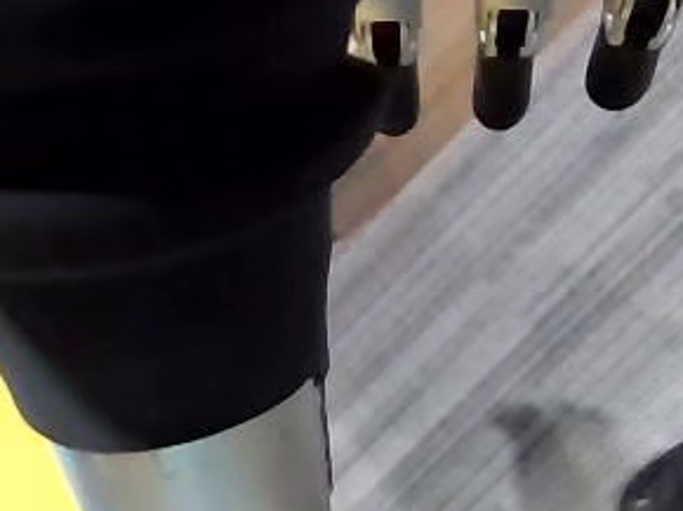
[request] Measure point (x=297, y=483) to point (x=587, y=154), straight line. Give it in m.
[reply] approximately 0.588 metres
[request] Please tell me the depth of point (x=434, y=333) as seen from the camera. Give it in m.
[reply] approximately 0.634 metres
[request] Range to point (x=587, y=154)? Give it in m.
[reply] approximately 0.615 metres
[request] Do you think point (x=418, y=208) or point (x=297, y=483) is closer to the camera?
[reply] point (x=297, y=483)
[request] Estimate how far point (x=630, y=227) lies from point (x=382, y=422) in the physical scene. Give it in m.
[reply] approximately 0.273 metres
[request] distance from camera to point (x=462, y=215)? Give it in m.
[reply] approximately 0.651 metres
